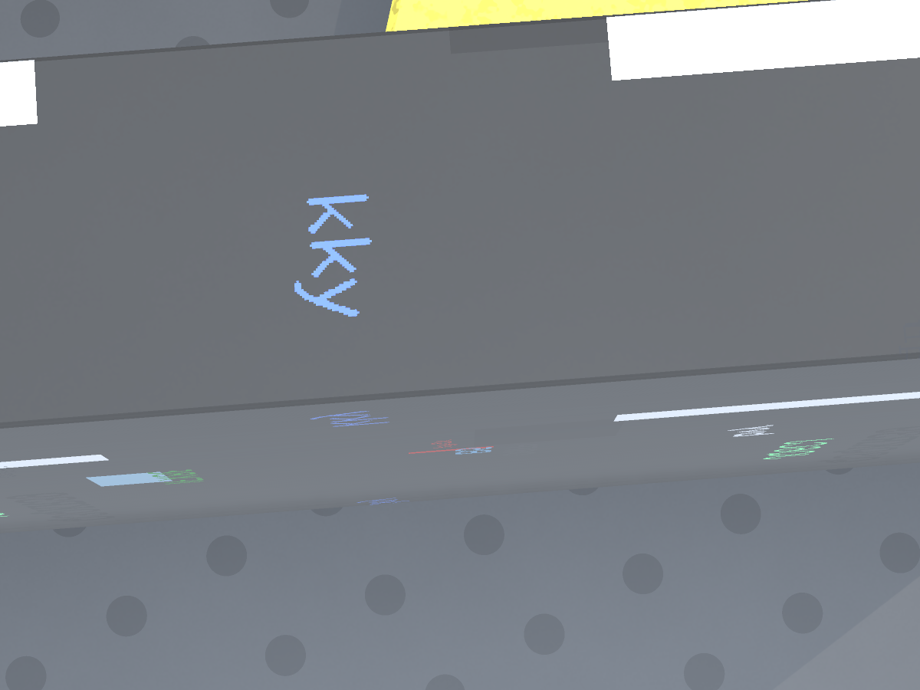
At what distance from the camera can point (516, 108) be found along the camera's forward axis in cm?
34.5

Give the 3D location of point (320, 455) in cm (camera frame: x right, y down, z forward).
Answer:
(-2.4, 1.9, 41.2)

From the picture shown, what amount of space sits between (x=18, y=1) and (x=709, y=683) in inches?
8.73

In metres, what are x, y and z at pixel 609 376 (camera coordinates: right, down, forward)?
(0.022, 0.004, 0.339)

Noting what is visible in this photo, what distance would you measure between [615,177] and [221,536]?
0.21 metres

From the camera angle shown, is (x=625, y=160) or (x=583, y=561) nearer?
(x=625, y=160)

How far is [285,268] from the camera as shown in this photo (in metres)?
0.34

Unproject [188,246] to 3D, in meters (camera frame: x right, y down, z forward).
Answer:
(-0.039, -0.014, 0.342)

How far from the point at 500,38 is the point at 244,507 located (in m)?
0.19

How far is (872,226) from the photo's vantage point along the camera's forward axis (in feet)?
1.12

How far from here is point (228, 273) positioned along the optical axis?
1.120 feet

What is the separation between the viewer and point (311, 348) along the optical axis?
0.34m

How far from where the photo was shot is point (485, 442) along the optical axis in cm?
41.2

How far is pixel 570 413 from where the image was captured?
37.7 centimetres

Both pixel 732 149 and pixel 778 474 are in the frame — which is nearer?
pixel 732 149

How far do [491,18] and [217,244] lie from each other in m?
0.19

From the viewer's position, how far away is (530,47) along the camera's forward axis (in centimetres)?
34.6

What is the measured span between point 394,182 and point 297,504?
0.18m

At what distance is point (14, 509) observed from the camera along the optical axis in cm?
47.1
